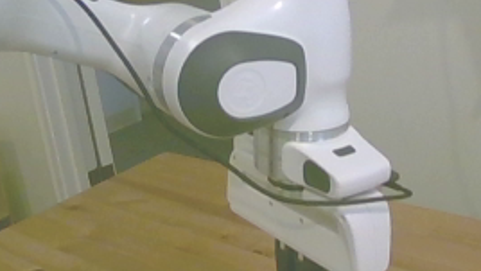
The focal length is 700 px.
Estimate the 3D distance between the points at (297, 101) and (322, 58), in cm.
4.5
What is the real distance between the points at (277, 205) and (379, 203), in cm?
11.2
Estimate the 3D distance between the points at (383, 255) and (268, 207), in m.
0.13
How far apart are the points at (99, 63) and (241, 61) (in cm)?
14.9
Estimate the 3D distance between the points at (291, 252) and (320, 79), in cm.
18.4
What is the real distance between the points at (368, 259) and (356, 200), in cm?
5.0
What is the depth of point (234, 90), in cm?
53.1
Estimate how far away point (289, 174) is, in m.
0.60
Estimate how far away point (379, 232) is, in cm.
58.4
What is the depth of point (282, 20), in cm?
56.2
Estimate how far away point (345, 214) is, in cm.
57.3
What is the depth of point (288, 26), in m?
0.56
